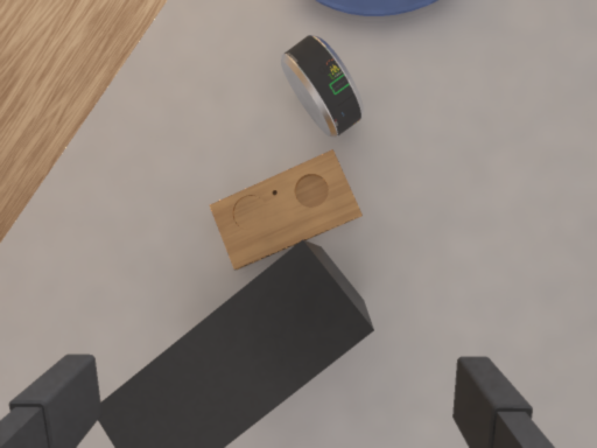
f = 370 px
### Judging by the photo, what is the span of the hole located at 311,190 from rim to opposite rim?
~33 mm

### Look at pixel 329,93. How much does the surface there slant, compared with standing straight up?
~58 deg

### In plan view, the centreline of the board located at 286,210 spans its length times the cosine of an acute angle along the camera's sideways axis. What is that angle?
~23 deg

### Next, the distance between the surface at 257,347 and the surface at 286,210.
~167 mm

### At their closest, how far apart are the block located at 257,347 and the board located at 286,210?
~11 mm

